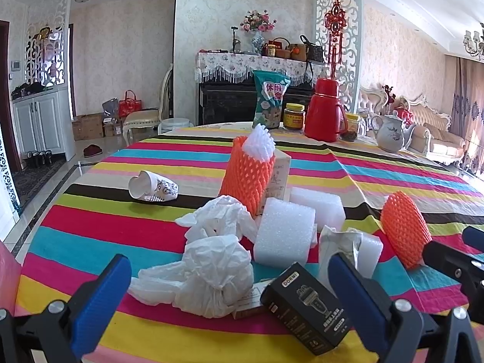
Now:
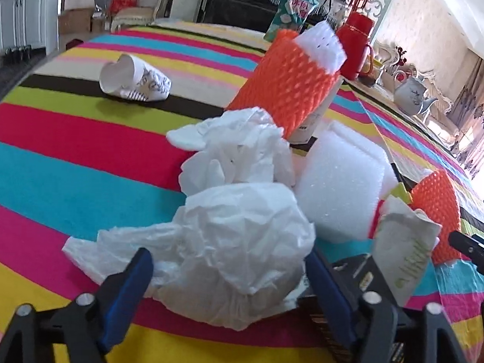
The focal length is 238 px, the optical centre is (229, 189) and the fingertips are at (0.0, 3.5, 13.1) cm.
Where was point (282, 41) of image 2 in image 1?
[235, 147]
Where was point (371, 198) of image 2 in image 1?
[305, 232]
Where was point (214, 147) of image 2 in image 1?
[201, 222]
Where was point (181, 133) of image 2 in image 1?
[184, 218]
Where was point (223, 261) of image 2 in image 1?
[205, 272]
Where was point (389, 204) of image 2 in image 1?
[321, 232]
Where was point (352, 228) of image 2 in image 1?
[296, 253]
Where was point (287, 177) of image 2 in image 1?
[252, 233]
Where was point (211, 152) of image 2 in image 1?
[200, 225]
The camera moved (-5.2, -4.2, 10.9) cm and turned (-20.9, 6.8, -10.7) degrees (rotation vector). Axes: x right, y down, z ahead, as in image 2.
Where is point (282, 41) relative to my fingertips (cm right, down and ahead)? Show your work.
Same point in image 1: (235, 147)
Lens distortion: too large to triangulate
Depth by eye ≈ 17.1 cm
Right of the camera ≈ 4.5 cm
Down from the camera ≈ -12.6 cm
From the fingertips = (right, down, depth) − fingertips = (4.5, -12.6, 17.1) − (0.0, 3.5, 13.1) = (4.5, -16.1, 4.0) cm
Would closing now pinch that exact spot? no
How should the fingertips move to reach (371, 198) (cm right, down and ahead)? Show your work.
Same point in image 1: (305, 232)
Lens distortion: too large to triangulate
Depth by eye ≈ 15.5 cm
Right of the camera ≈ 10.6 cm
Down from the camera ≈ 0.7 cm
From the fingertips = (right, down, depth) − fingertips = (10.6, 0.7, 15.5) − (0.0, 3.5, 13.1) = (10.6, -2.8, 2.4) cm
Would closing now pinch that exact spot? no
